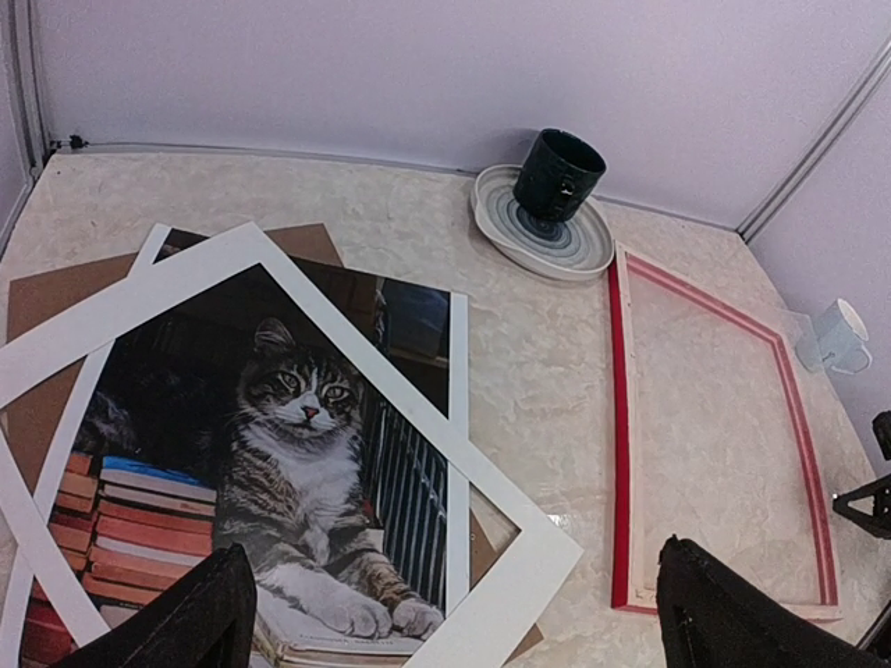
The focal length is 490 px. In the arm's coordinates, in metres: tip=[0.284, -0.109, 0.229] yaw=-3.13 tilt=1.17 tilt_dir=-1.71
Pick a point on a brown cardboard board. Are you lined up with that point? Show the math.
Brown cardboard board: pixel (42, 295)
Spot straight below the gripper: (330, 636)
Gap right in the picture ~ -0.276 m
Gap up in the picture ~ 0.203 m
Picture right, in the arm's axes = (cos(yaw), sin(yaw)) = (cos(-3.13), sin(-3.13)) = (-1.000, -0.012)
Picture up, in the arm's axes = (-sin(yaw), cos(yaw)) = (0.012, -1.000)
Move = gap right * picture right + gap up * picture up = -0.276 * (-1.000, -0.012) + 0.203 * (0.012, -1.000) = (0.278, -0.200) m
New position = tip + move = (0.284, -0.109) + (0.278, -0.200) = (0.562, -0.309) m
Length of the move = sqrt(0.278**2 + (-0.200)**2) = 0.342 m
Lined up (within 0.02 m)? 0.342 >= 0.02, so no
